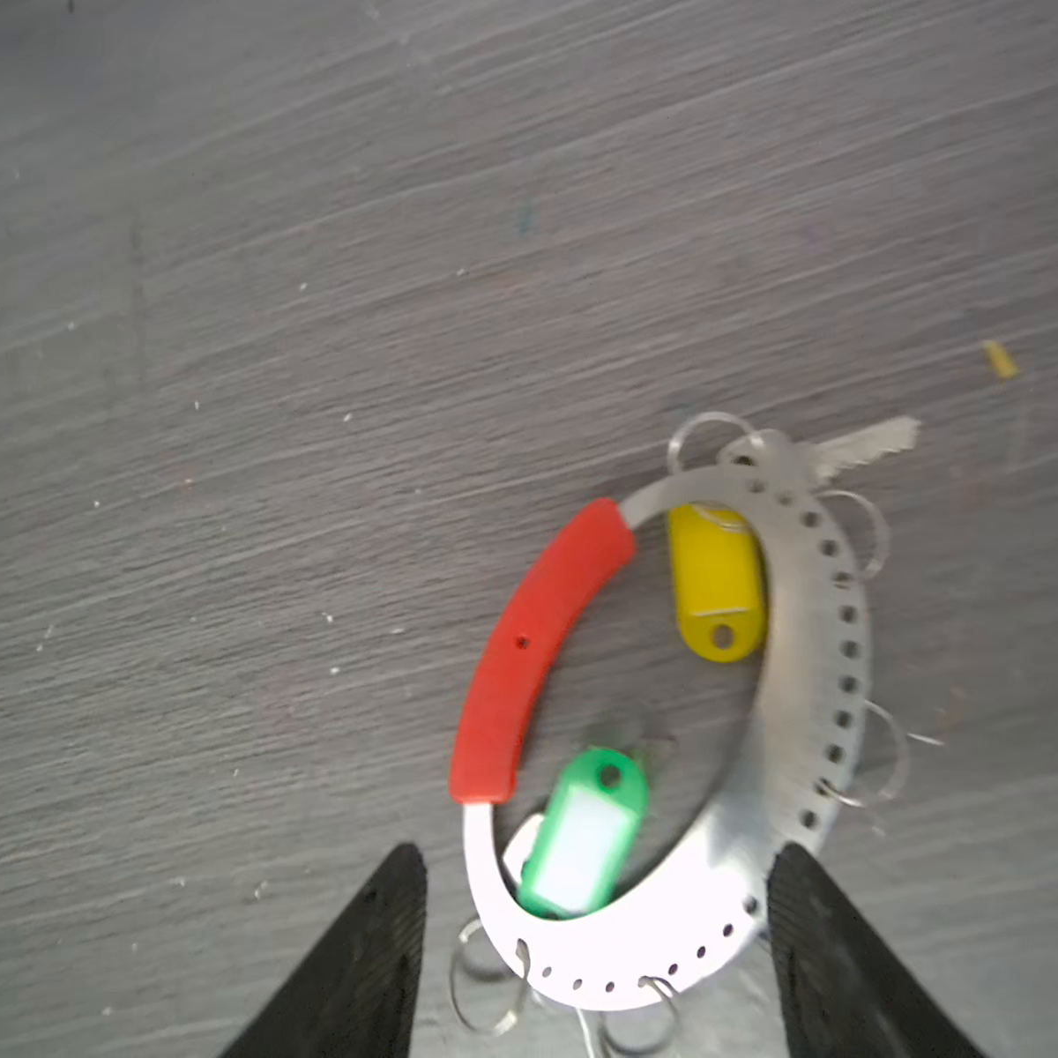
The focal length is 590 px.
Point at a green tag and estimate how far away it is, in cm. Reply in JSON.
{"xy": [586, 844], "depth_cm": 14.8}
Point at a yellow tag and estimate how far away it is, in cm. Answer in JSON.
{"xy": [715, 585], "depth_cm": 15.9}
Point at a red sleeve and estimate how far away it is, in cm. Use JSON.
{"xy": [535, 659], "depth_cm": 15.5}
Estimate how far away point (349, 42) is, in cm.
20.9
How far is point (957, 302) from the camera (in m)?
0.164
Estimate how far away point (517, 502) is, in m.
0.174
